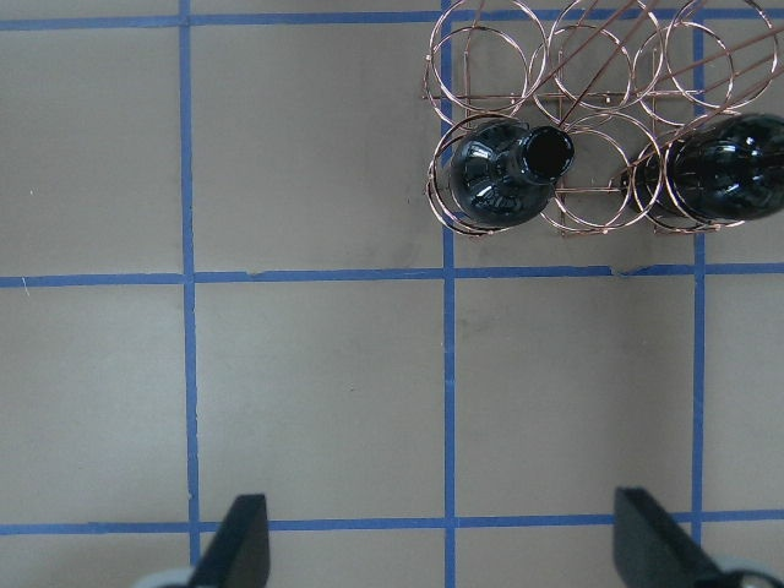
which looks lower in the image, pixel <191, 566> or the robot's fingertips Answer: Pixel <191, 566>.
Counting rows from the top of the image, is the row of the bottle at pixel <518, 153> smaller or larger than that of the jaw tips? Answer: Smaller.
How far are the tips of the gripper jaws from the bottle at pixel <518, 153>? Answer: 7.3 in.
